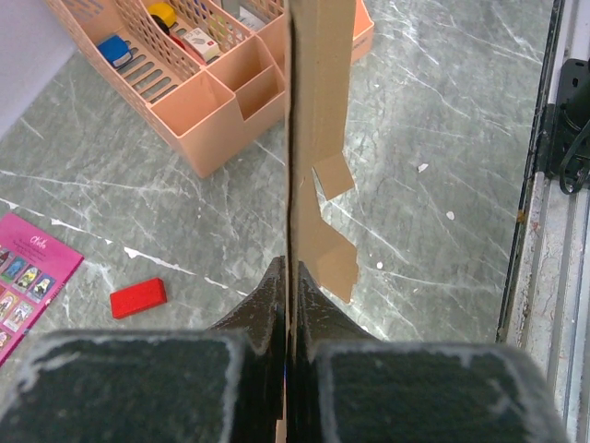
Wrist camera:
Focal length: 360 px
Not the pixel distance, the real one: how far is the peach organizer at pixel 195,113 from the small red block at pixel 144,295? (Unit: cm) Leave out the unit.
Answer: 23.7
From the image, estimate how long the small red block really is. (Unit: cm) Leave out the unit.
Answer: 6.1
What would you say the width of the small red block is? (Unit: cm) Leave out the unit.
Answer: 3.0
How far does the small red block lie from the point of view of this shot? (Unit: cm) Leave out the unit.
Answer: 40.2
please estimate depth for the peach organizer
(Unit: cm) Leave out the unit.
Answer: 46.8
